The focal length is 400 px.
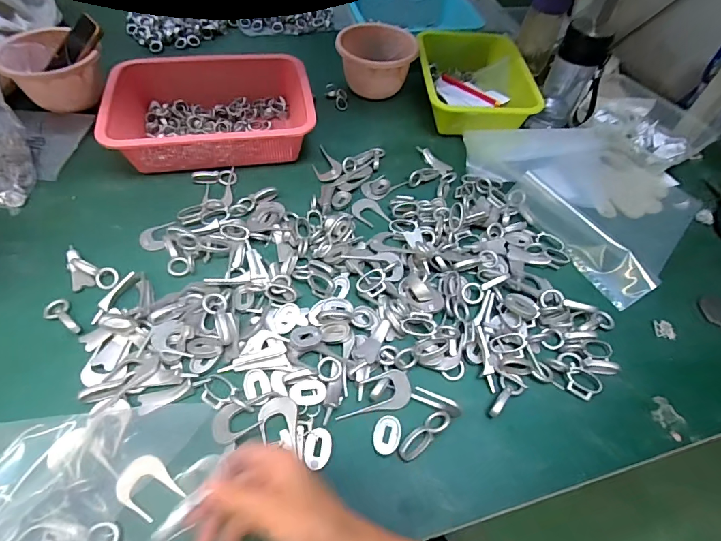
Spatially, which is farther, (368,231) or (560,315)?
(368,231)

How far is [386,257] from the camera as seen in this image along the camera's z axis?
538mm

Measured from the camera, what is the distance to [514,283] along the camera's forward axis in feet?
1.717

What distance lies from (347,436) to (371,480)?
46mm

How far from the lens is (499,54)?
828 millimetres

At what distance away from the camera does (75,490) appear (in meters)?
0.359

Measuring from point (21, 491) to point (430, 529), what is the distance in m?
0.369

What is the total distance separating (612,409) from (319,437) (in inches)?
12.74

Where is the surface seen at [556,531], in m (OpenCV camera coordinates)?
(0.566, 0.754, 1.170)

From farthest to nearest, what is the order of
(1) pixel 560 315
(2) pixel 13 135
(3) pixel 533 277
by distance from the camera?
(2) pixel 13 135 → (3) pixel 533 277 → (1) pixel 560 315

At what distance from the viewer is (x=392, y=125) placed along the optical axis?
74.8cm

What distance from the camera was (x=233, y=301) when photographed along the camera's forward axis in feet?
1.615

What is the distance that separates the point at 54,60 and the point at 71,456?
682 millimetres

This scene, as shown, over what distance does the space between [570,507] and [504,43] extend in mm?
1233

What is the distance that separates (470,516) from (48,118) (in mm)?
861

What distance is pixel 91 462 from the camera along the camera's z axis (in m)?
0.375

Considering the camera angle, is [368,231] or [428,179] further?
[428,179]

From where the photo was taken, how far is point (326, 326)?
473 mm

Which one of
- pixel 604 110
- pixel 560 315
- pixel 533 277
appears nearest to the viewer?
pixel 560 315

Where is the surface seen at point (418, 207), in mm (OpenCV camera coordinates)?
(86, -93, 599)

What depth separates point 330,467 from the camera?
0.391m

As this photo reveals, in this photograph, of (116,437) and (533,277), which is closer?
(116,437)

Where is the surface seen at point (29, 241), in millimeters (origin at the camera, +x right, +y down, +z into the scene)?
(-435, -38, 532)
